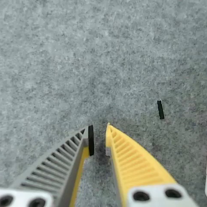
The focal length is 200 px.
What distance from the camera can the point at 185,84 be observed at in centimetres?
13.5

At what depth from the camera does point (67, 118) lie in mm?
133

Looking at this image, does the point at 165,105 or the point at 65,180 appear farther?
the point at 165,105

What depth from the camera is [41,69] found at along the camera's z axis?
0.14 metres

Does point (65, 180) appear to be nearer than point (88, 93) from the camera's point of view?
Yes

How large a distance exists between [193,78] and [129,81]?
44 millimetres

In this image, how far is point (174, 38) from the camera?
0.14 m

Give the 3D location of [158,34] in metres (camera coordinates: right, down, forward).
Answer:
(0.038, -0.049, 0.138)

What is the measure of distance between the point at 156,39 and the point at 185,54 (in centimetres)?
2.3

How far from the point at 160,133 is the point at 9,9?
0.454ft

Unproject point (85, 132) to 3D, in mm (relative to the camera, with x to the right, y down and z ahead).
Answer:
(-11, 17, 114)

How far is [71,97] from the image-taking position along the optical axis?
0.439 ft

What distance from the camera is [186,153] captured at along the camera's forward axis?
13.2 centimetres

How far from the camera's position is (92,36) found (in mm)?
137

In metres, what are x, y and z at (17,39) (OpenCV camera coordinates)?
(-0.061, -0.046, 0.138)

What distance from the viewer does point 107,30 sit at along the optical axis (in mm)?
138

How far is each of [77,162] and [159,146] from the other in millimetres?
61

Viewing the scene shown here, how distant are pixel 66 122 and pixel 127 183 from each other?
6.4 cm

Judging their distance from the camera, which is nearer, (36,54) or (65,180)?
(65,180)

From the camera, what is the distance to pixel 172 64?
5.37 inches

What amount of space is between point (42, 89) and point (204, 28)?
0.12 metres
